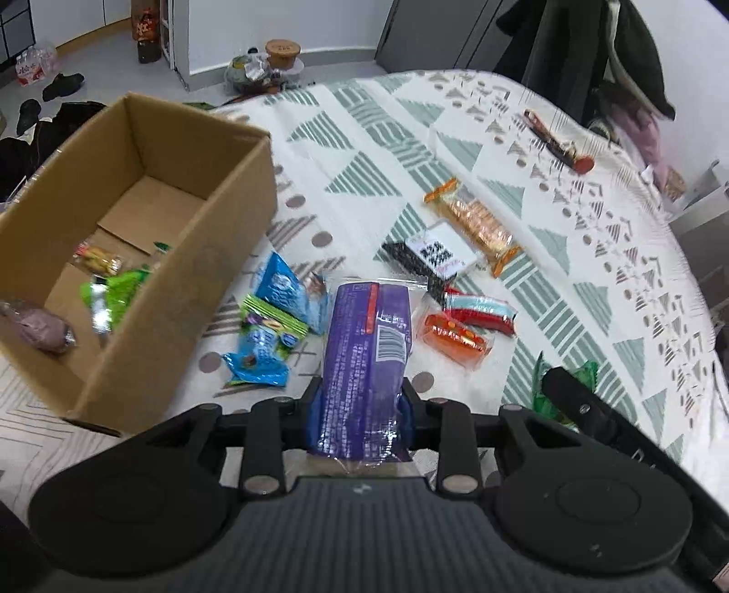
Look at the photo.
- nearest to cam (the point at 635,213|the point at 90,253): The point at 90,253.
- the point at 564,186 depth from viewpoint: 40 cm.
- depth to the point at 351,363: 14 cm.
